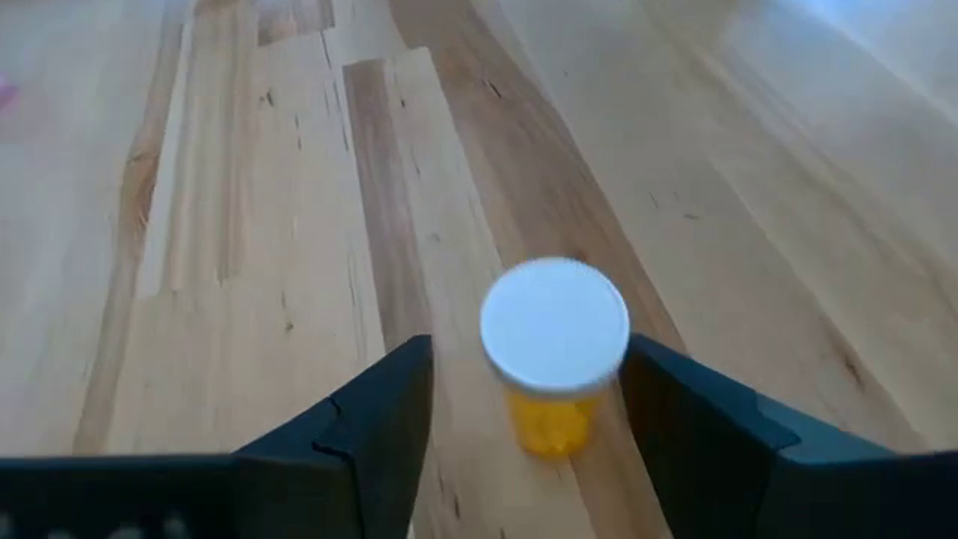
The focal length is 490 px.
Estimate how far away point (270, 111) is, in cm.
22.6
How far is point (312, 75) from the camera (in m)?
0.239
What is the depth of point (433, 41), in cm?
24.4
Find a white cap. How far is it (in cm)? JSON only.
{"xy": [554, 321], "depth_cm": 8.4}
